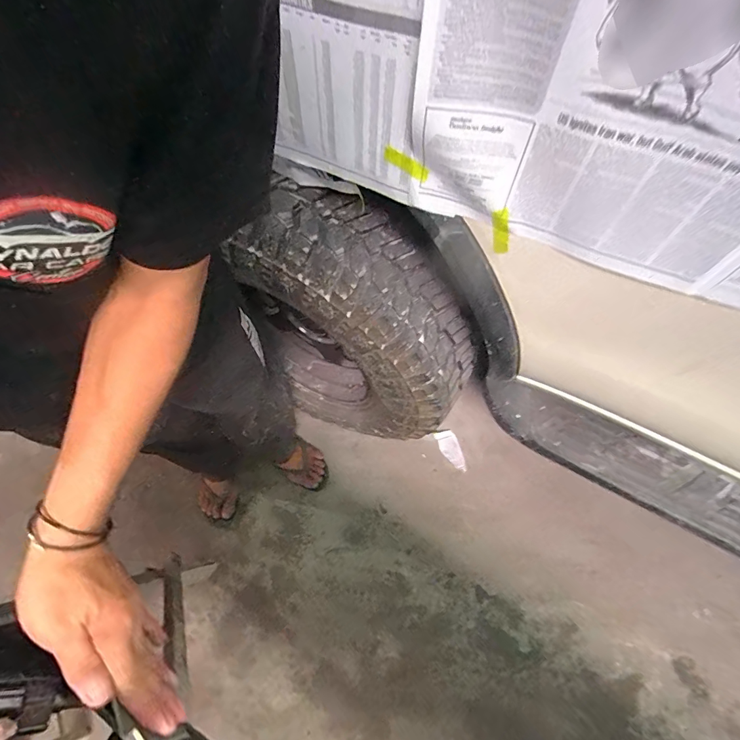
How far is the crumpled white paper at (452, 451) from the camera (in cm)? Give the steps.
Edge pixels: (444, 430), (464, 472)
Real span ≈ 14.7 cm
Span in pixels = √((464 - 444)² + (472 - 430)²) = 47 px
Focal length ≈ 400 px
Depth = focal length · real span / span in pixels = 400 · 14.7 / 47 = 125.1 cm
